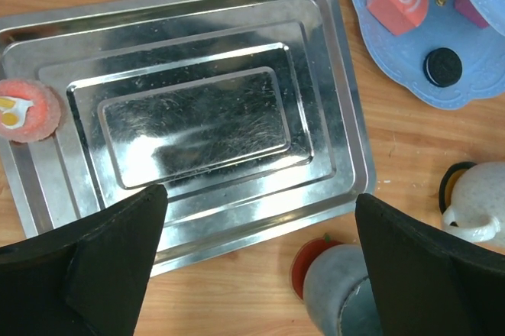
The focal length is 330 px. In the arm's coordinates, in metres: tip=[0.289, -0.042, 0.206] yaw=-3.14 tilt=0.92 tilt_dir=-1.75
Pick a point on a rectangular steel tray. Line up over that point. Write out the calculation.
Rectangular steel tray: pixel (200, 76)
Spot straight below the gripper: (217, 179)
Offset right in the image ≈ -0.021 m
Offset up in the image ≈ 0.102 m
Image right, in the arm's axes = (cos(yaw), sin(yaw)) = (cos(-3.14), sin(-3.14)) = (-1.000, -0.002)
Image up, in the arm's axes = (-sin(yaw), cos(yaw)) = (0.002, -1.000)
Move = offset right * image right + offset up * image up = -0.021 * (-1.000, -0.002) + 0.102 * (0.002, -1.000) = (0.021, -0.102) m
Target = tip + move = (0.289, -0.042) + (0.021, -0.102) = (0.310, -0.144) m
Distance to move = sqrt(0.021^2 + (-0.102)^2) = 0.104 m
Lined up to begin with (within 0.02 m)? 0.104 >= 0.02, so no
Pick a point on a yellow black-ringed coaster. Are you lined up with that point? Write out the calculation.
Yellow black-ringed coaster: pixel (459, 168)
Spot straight below the gripper: (217, 179)
Offset right in the image ≈ 0.300 m
Offset up in the image ≈ 0.016 m
Image right, in the arm's axes = (cos(yaw), sin(yaw)) = (cos(-3.14), sin(-3.14)) = (-1.000, -0.002)
Image up, in the arm's axes = (-sin(yaw), cos(yaw)) = (0.002, -1.000)
Move = offset right * image right + offset up * image up = 0.300 * (-1.000, -0.002) + 0.016 * (0.002, -1.000) = (-0.300, -0.017) m
Target = tip + move = (0.289, -0.042) + (-0.300, -0.017) = (-0.011, -0.059) m
Distance to move = sqrt((-0.300)^2 + (-0.017)^2) = 0.300 m
Lined up (within 0.02 m)? 0.300 >= 0.02, so no
